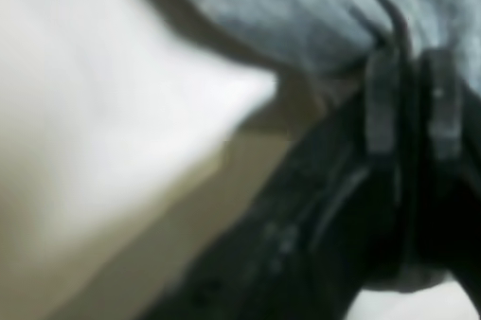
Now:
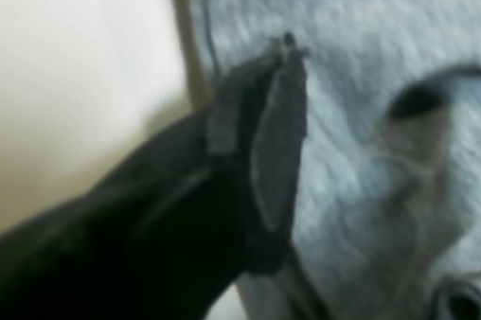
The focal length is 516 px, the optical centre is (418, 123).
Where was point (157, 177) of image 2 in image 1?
on the gripper
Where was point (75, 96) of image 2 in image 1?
out of view
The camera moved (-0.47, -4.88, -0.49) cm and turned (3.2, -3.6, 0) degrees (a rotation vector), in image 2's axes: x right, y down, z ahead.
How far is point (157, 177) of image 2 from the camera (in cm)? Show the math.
In image 1: it moves with the camera, so can't triangulate
Depth by eye: about 7.1 cm
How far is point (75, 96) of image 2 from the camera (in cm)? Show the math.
In image 1: out of view, so can't triangulate
Depth by eye: about 12.8 cm
